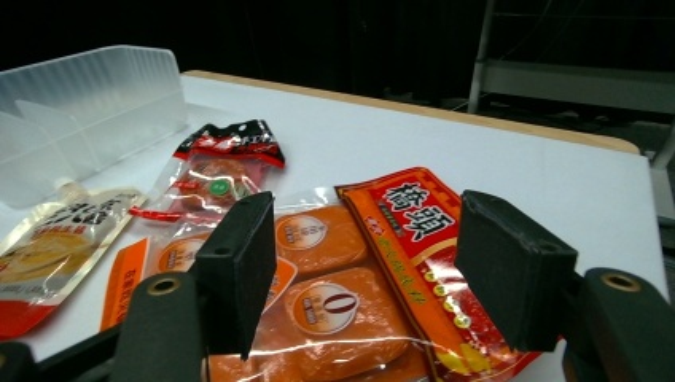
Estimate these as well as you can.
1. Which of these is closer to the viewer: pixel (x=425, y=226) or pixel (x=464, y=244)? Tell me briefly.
Pixel (x=464, y=244), I think.
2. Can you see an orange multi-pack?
yes
